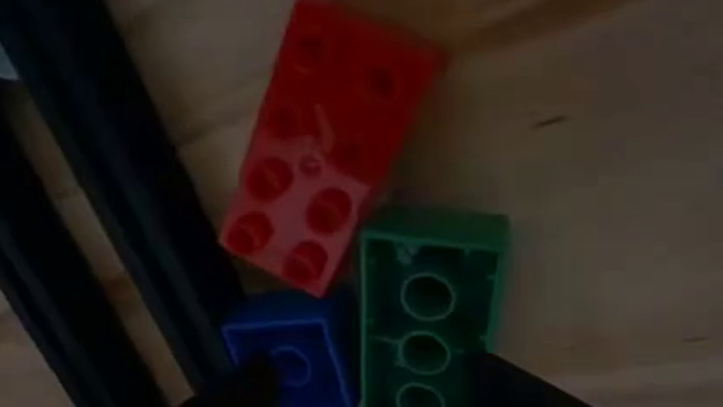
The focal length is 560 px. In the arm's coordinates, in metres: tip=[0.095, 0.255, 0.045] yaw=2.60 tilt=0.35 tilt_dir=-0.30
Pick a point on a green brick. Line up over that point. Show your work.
Green brick: at (434, 251)
Spot straight below the gripper: (408, 313)
Gap right in the image ≈ 0.004 m
Gap up in the image ≈ 0.014 m
Image right, in the arm's axes = (cos(yaw), sin(yaw)) = (cos(2.60), sin(2.60)) = (-0.857, 0.516)
Image up, in the arm's axes = (-sin(yaw), cos(yaw)) = (-0.516, -0.857)
Move = gap right * image right + gap up * image up = 0.004 * (-0.857, 0.516) + 0.014 * (-0.516, -0.857) = (-0.011, -0.010) m
Goal = tip + move = (0.095, 0.255) + (-0.011, -0.010) = (0.084, 0.245) m
Distance to move = sqrt((-0.011)^2 + (-0.010)^2) = 0.015 m
Lined up before the move (within 0.02 m)? 0.015 < 0.02, so yes
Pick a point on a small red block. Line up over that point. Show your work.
Small red block: at (358, 70)
Spot straight below the gripper: (408, 313)
Gap right in the image ≈ -0.013 m
Gap up in the image ≈ 0.055 m
Image right, in the arm's axes = (cos(yaw), sin(yaw)) = (cos(2.60), sin(2.60)) = (-0.857, 0.516)
Image up, in the arm's axes = (-sin(yaw), cos(yaw)) = (-0.516, -0.857)
Move = gap right * image right + gap up * image up = -0.013 * (-0.857, 0.516) + 0.055 * (-0.516, -0.857) = (-0.017, -0.054) m
Goal = tip + move = (0.095, 0.255) + (-0.017, -0.054) = (0.078, 0.201) m
Distance to move = sqrt((-0.017)^2 + (-0.054)^2) = 0.057 m
Lined up before the move (within 0.02 m)? 0.057 >= 0.02, so no
